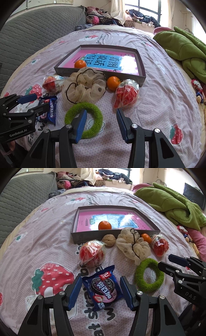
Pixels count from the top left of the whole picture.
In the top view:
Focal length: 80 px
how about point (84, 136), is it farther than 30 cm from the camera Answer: no
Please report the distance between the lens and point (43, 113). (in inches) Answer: The camera is 4.7 in from point (43, 113).
